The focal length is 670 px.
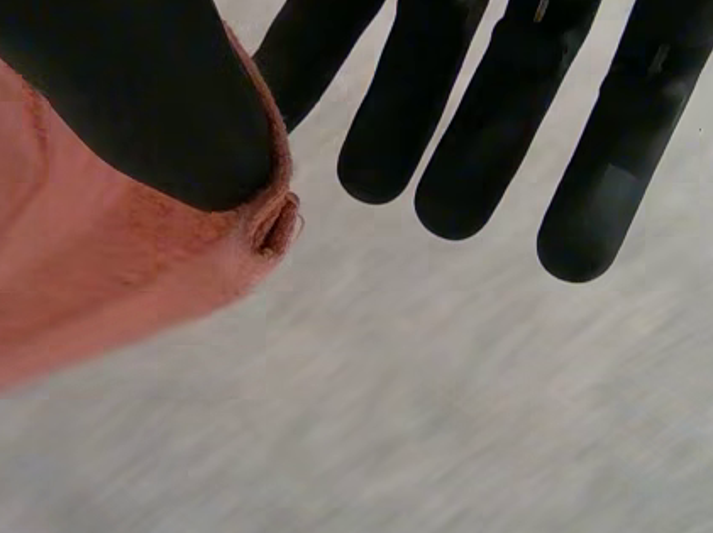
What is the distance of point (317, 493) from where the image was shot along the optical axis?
483 mm

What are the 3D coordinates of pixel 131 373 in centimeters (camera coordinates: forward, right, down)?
(47.5, -15.9, 7.6)

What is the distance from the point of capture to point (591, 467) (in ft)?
1.629

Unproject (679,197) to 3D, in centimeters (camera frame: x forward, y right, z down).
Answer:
(50.5, 24.8, -5.3)

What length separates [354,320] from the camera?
487 mm

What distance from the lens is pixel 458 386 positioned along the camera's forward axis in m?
0.490

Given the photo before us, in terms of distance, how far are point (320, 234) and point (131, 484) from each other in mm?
222

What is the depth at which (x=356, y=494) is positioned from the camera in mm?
485

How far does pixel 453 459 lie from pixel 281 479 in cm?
12.5

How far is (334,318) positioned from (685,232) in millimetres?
275

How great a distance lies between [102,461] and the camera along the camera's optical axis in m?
0.472

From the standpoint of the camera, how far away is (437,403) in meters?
0.489

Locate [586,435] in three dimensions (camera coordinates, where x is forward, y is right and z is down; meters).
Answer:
(0.497, 0.173, 0.127)

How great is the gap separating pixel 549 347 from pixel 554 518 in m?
0.127

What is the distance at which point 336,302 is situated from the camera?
48.6 centimetres

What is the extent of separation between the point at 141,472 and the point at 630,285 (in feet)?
1.258

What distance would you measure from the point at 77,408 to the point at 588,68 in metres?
0.454

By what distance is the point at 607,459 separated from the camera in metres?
0.498
